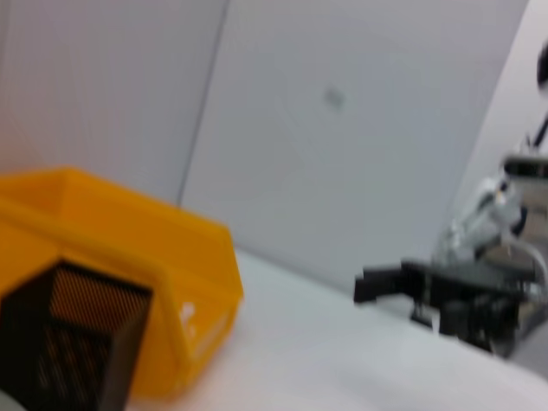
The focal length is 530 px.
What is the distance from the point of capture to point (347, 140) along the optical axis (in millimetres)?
776

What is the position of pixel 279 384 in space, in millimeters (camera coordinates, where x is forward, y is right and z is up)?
(507, 5, -172)

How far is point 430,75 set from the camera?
2.396 feet

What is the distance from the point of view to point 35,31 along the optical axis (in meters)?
0.471

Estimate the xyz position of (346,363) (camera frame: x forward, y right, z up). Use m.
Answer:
(0.584, 0.080, -0.175)

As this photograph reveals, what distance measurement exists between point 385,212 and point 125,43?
1.384 ft

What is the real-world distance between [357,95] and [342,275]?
270mm

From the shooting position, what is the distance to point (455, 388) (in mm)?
606

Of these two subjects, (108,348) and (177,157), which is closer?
(108,348)

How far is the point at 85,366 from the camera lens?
312 millimetres

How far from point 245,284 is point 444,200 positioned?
0.304m

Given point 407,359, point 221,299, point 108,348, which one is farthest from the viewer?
point 407,359

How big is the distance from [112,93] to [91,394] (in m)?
0.383

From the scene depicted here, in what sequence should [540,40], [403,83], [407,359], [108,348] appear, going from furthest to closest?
1. [540,40]
2. [403,83]
3. [407,359]
4. [108,348]

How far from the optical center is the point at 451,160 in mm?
740

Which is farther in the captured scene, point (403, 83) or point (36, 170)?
point (403, 83)

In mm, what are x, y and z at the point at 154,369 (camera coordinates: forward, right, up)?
(410, -93, -127)

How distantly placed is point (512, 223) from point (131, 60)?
1.514 metres

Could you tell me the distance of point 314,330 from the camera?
64.3 centimetres

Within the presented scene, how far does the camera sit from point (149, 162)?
2.416 feet

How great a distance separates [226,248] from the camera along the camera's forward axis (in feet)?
1.682

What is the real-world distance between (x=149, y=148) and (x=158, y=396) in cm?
38.7

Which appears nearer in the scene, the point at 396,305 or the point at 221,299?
the point at 221,299
